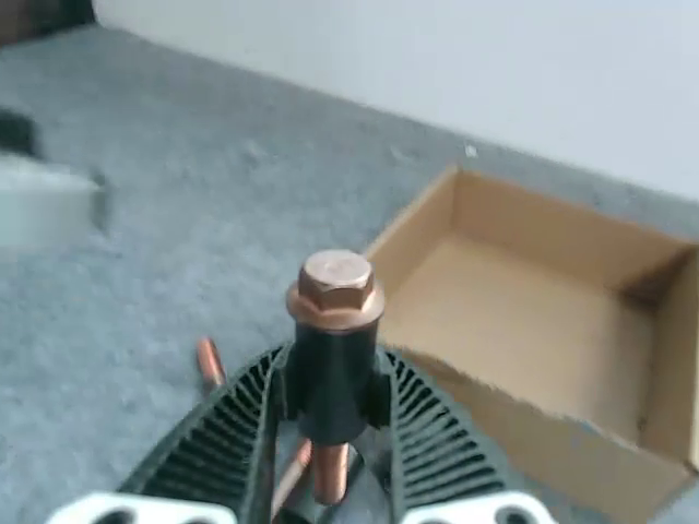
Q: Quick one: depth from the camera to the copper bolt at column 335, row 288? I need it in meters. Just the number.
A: 0.094
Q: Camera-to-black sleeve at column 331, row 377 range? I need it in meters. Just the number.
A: 0.105
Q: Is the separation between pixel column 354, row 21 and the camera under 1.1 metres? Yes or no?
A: yes
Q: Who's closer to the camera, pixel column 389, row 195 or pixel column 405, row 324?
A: pixel column 405, row 324
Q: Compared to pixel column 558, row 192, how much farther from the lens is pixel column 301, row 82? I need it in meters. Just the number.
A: 0.141
